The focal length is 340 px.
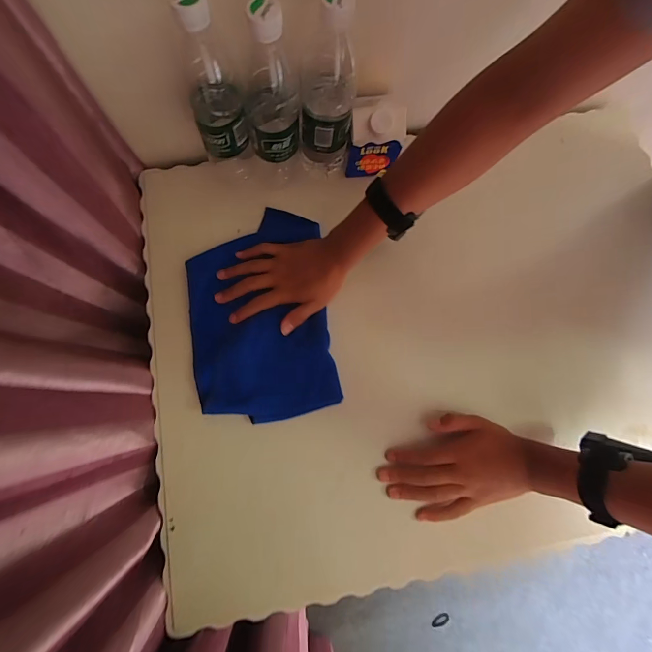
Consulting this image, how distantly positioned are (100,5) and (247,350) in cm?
38.4

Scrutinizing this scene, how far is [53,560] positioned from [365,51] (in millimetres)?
566

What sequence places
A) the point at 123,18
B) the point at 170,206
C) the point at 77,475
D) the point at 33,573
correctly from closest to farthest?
the point at 33,573, the point at 77,475, the point at 123,18, the point at 170,206

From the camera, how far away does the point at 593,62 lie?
24.9cm

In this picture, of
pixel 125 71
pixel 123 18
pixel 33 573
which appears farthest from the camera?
pixel 125 71

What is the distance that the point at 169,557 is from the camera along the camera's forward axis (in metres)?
0.387

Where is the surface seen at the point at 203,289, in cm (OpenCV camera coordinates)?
(-16.4, -5.0, 44.3)

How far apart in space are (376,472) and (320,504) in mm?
97

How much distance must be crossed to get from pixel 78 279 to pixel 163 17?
302 millimetres

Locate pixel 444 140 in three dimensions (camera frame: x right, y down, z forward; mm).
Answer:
(113, -179, 325)

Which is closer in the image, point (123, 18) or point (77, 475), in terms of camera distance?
point (77, 475)

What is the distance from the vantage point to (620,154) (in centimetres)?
57.2

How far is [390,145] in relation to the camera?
17.94 inches

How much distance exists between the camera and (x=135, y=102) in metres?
0.403

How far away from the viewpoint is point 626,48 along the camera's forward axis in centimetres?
23.2

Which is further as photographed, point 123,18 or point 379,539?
point 379,539

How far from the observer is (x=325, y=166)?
0.485m

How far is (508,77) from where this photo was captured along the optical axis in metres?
0.285

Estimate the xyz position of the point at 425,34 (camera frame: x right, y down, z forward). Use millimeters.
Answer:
(113, -334, 379)

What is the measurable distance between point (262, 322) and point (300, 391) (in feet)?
0.334

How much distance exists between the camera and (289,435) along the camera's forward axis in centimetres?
50.3

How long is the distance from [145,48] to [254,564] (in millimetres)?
593

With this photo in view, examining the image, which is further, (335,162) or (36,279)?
(335,162)
